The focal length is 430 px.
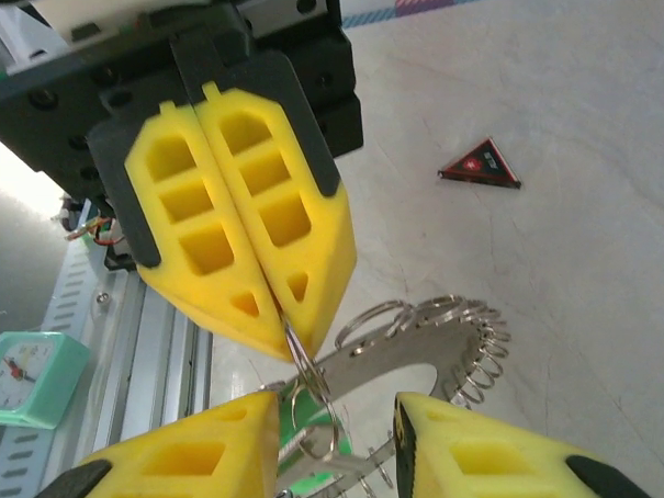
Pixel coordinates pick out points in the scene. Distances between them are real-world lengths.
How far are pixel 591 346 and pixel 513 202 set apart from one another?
0.13m

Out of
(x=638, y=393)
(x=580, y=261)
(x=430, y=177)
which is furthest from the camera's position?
(x=430, y=177)

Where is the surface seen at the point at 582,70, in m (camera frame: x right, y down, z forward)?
(0.262, -0.187, 0.450)

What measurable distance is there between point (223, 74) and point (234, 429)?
81mm

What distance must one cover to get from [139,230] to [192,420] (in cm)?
4.4

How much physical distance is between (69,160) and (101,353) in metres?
0.25

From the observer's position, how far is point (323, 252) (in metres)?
0.10

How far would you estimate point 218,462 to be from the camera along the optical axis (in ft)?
0.22

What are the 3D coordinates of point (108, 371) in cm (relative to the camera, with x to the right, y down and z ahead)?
(-16.8, 9.2, 31.9)

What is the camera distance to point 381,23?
0.58 metres

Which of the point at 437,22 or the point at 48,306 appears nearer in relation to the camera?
the point at 48,306

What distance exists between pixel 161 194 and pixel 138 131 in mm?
18

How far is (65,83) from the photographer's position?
4.23 inches

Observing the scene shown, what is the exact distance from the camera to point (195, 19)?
0.12 meters

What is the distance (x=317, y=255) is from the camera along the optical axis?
0.10m

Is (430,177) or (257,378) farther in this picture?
(430,177)

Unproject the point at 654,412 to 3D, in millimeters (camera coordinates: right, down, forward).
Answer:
(187, 95, 247)

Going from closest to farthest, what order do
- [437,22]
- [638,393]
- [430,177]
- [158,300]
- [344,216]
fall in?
[344,216]
[638,393]
[158,300]
[430,177]
[437,22]

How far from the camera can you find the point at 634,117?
396 millimetres

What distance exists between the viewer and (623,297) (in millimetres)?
292

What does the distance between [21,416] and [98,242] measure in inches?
6.23

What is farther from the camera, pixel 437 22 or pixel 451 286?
pixel 437 22

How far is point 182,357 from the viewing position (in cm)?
31.8
